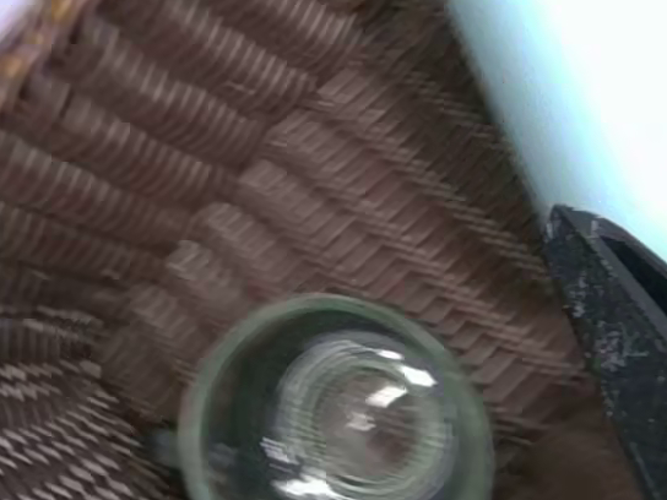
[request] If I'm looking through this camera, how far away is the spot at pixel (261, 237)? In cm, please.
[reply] About 26.8 centimeters.
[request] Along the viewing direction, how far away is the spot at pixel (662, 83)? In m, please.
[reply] The spot at pixel (662, 83) sits about 0.177 meters away.
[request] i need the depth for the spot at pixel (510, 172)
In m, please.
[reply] About 0.252 meters from the camera.
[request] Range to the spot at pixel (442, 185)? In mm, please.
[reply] Depth: 255 millimeters.
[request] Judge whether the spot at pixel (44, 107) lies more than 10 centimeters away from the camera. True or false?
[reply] true
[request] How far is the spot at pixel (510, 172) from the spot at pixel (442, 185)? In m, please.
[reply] About 0.020 meters apart.
